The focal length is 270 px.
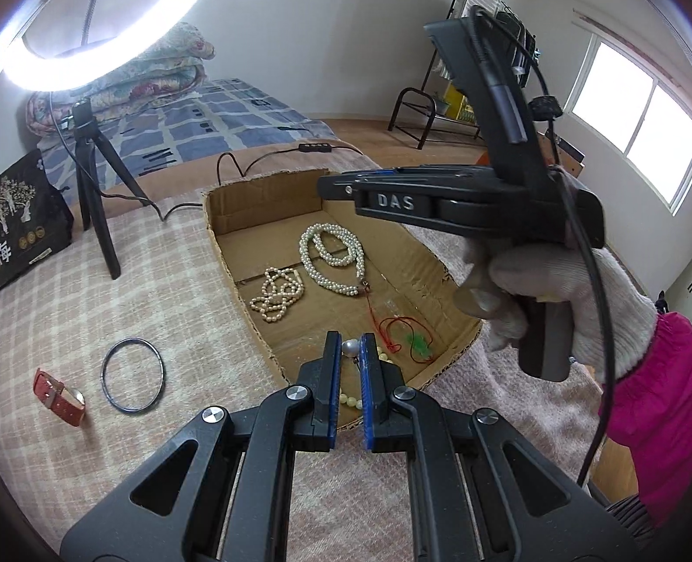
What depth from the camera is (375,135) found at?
5.239 feet

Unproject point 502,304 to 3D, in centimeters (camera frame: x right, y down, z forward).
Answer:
(8.6, 1.4, 13.1)

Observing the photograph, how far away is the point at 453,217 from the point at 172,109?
3.142 feet

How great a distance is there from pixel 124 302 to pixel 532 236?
1.069 feet

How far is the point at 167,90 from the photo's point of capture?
1.994ft

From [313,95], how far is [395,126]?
2.125 feet

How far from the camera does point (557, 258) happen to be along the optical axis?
86mm

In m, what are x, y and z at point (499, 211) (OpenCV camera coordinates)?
(0.057, -0.025, 0.086)

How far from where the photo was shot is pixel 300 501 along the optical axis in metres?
0.15

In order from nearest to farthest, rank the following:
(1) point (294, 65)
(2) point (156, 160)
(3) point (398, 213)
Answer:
(3) point (398, 213), (2) point (156, 160), (1) point (294, 65)

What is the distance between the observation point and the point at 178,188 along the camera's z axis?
33.3 centimetres

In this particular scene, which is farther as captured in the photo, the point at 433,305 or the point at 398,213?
the point at 433,305

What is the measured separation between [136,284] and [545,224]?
332 mm

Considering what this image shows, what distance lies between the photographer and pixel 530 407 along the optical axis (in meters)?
0.23

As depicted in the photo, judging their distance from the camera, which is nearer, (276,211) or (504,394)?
(504,394)

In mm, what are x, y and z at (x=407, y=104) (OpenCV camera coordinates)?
(427, -1230, 1556)

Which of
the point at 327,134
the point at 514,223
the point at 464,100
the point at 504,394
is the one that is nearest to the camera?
the point at 514,223

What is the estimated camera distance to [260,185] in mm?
283

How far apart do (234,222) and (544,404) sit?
1.399ft

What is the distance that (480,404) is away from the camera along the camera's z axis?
0.22 m

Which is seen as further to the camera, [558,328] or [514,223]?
[558,328]

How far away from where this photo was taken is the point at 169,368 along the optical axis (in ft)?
0.61

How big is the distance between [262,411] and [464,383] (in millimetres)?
231
